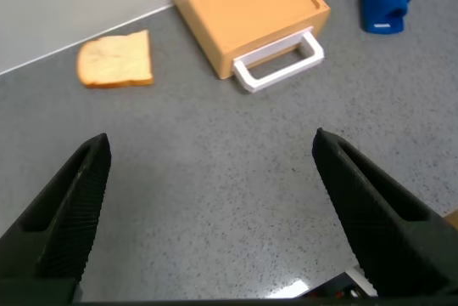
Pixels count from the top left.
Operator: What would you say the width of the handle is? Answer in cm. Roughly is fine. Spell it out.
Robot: six centimetres
